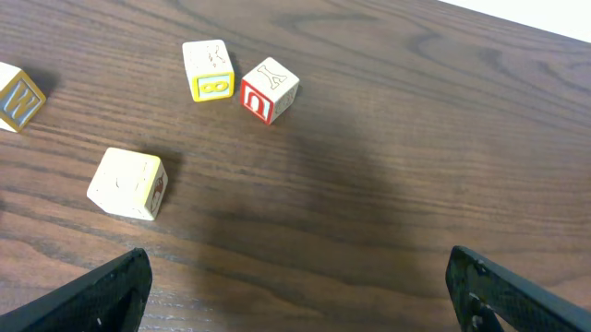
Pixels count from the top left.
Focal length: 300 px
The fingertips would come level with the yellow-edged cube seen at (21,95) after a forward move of 4.3 in.
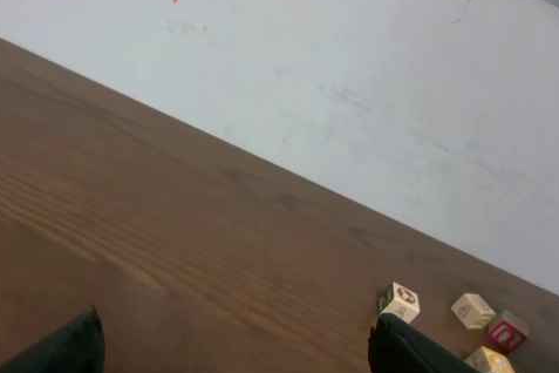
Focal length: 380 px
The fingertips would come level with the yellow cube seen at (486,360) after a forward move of 7.5 in.
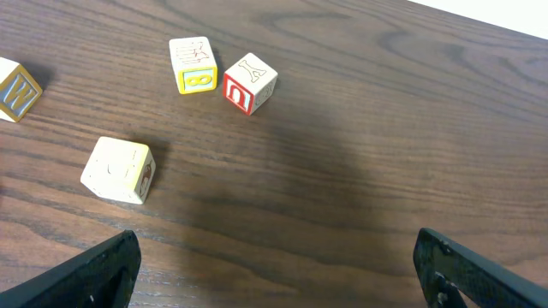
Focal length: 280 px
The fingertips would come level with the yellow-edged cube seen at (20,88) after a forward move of 4.3 in.
